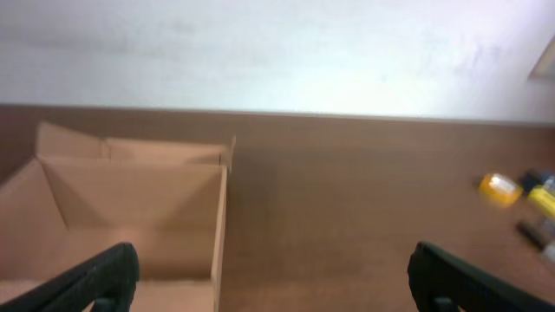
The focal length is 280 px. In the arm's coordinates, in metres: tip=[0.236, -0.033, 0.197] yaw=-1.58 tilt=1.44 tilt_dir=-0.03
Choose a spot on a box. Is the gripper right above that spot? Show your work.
Box: at (105, 191)
Spot straight below the gripper: below the image
Error right in the image: about -0.175 m
Error up in the image: about 0.178 m
Image right, in the arm's axes = (cos(yaw), sin(yaw)) = (cos(-1.58), sin(-1.58)) = (-0.009, -1.000)
Image up, in the arm's axes = (-sin(yaw), cos(yaw)) = (1.000, -0.009)
Move = error right * image right + error up * image up = -0.175 * (-0.009, -1.000) + 0.178 * (1.000, -0.009) = (0.180, 0.173) m
Target = tip + move = (0.236, -0.033) + (0.180, 0.173) = (0.416, 0.140) m
Distance to move = sqrt(0.180^2 + 0.173^2) = 0.250 m
Lined up (within 0.02 m)? 0.250 >= 0.02, so no
